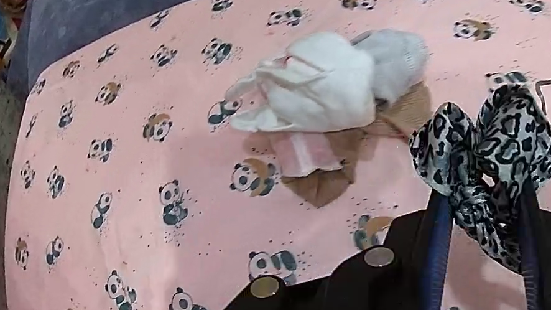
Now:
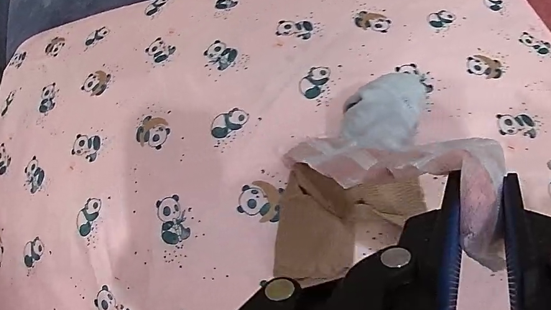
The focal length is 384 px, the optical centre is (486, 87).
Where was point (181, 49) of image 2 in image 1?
[182, 51]
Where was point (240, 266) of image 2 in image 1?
[233, 240]
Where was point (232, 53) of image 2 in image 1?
[227, 48]
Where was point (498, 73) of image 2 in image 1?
[487, 34]
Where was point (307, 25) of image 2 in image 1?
[296, 13]
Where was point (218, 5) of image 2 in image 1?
[215, 8]
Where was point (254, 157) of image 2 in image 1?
[246, 138]
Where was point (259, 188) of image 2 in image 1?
[249, 165]
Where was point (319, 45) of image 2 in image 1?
[308, 28]
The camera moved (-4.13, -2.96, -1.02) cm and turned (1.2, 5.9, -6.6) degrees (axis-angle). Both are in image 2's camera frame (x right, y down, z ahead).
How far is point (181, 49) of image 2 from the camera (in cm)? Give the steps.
In image 1: (182, 51)
Lens distortion: too large to triangulate
Depth ≈ 26.0 cm
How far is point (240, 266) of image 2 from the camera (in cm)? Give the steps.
In image 1: (233, 240)
Lens distortion: too large to triangulate
Depth ≈ 18.4 cm
